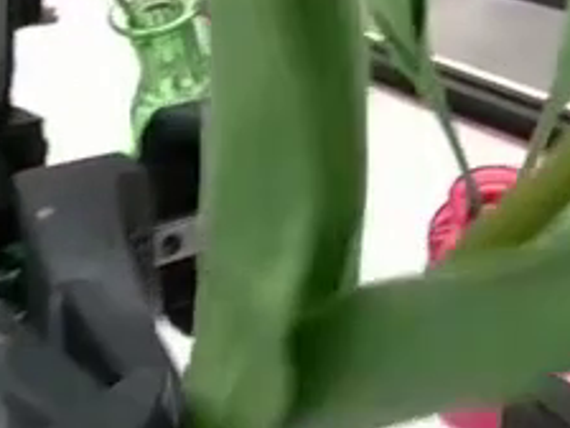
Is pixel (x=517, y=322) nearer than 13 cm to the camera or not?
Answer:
Yes.
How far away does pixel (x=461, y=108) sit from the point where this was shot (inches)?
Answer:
21.2 in.
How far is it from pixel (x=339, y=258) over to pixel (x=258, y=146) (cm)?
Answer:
1.4 cm.
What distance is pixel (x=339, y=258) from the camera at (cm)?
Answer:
8.5 cm.
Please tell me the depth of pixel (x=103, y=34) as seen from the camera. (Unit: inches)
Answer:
26.7 in.
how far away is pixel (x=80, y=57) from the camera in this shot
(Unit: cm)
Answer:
65.9 cm.
